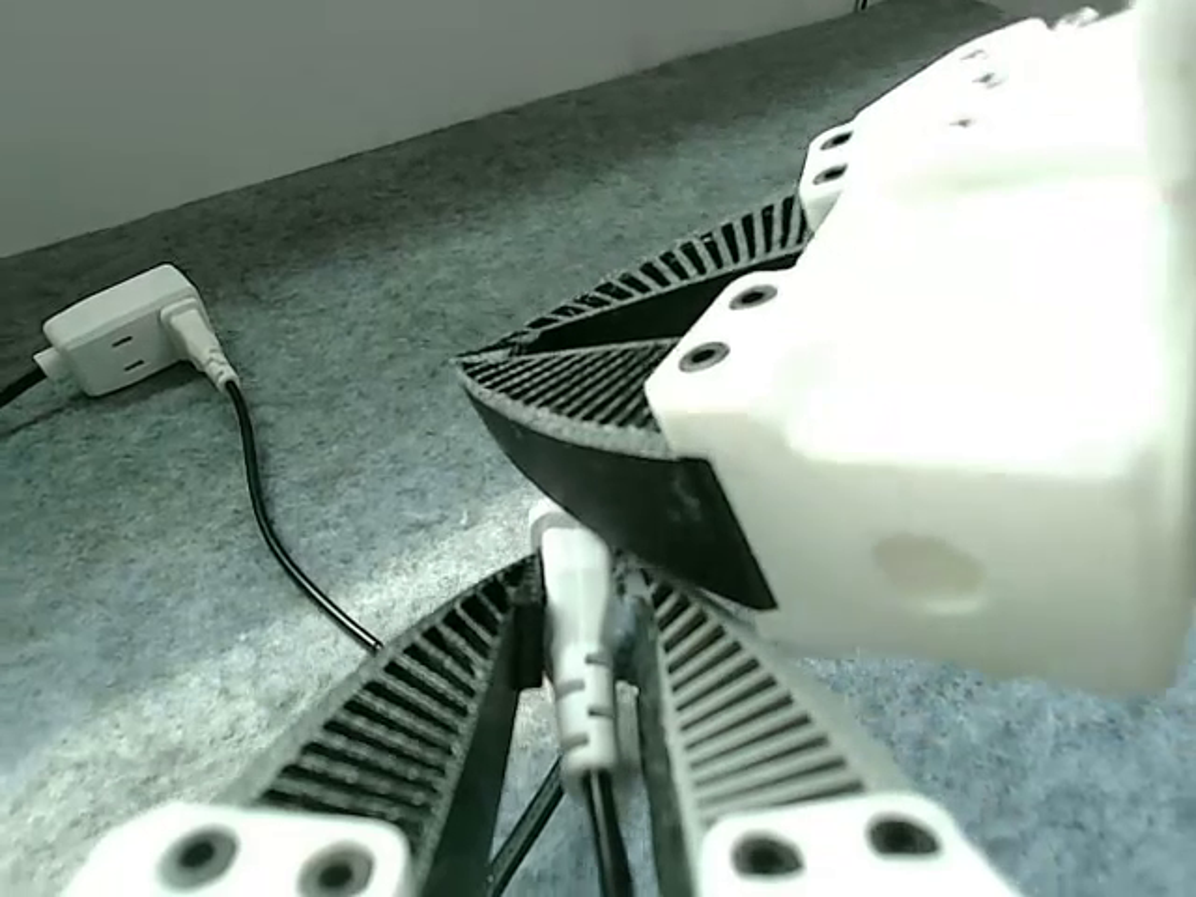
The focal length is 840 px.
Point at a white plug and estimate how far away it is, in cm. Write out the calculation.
Pixel: (146, 322)
Endpoints: (68, 379), (207, 318)
Span in the image = sqrt((207 - 68)**2 + (379 - 318)**2) = 152 px
True span ~ 5.4 cm
Depth = focal length * true span / span in the image = 840 * 5.4 / 152 = 29.8 cm
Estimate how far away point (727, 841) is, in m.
0.074
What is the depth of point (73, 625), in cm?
24.2
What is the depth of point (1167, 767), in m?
0.201
